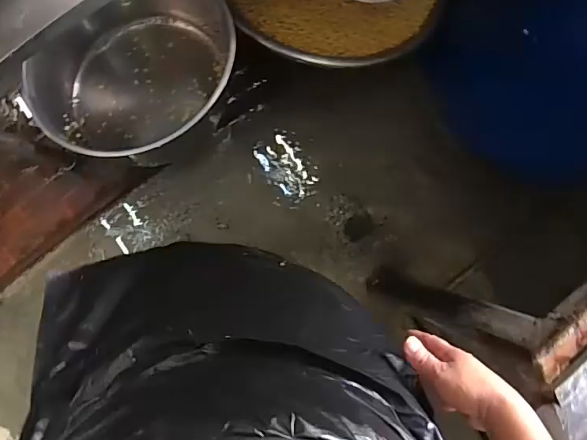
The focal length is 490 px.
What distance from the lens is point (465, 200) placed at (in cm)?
141.1

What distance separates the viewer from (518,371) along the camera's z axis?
657 millimetres

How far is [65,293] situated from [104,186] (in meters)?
0.434

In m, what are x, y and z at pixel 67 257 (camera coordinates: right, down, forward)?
(-0.634, 0.087, 1.268)

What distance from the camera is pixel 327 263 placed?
1.350 metres

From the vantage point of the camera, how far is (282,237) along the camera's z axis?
135.1 cm

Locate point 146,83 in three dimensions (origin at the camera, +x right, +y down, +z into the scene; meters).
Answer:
(-0.360, -0.354, 1.159)

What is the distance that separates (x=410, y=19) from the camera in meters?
1.054

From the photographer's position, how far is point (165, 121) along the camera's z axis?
1.153 metres

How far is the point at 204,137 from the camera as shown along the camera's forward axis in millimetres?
1342

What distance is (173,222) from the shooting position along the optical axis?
51.36 inches

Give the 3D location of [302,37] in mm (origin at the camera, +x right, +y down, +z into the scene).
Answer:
(25, -412, 1039)

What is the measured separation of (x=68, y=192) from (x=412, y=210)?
0.957m

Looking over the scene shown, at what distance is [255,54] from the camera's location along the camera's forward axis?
1.392 meters
